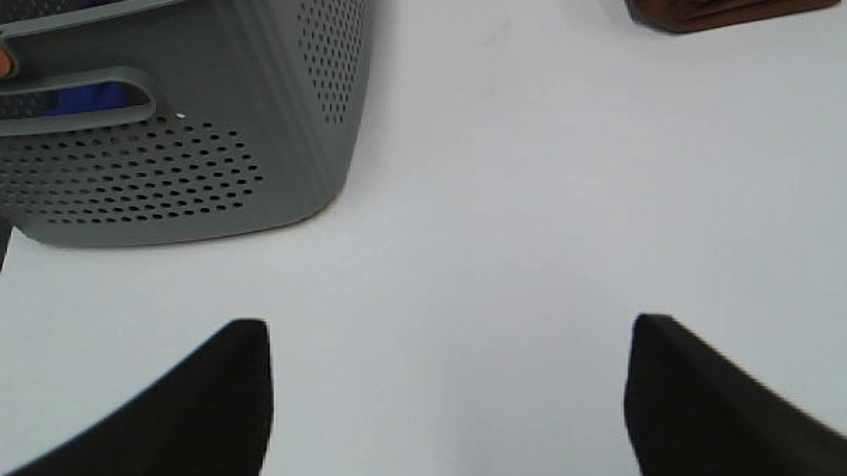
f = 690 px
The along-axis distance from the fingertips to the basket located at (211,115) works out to 0.27 m.
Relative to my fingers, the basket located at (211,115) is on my left.
